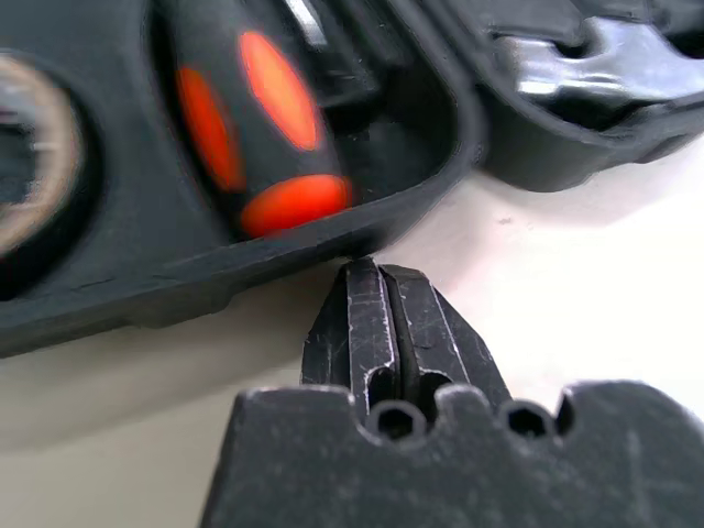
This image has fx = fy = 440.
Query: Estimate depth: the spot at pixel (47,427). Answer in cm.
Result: That's 8.4 cm.
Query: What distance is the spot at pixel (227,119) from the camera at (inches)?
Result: The camera is 3.4 in from the spot at pixel (227,119).
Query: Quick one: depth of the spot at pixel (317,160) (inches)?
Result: It's 3.3 in away.
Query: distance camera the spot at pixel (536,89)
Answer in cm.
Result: The camera is 10.5 cm from the spot at pixel (536,89).
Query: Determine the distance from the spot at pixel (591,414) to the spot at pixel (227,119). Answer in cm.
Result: I'd say 7.8 cm.
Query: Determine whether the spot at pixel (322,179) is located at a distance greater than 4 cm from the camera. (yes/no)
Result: yes
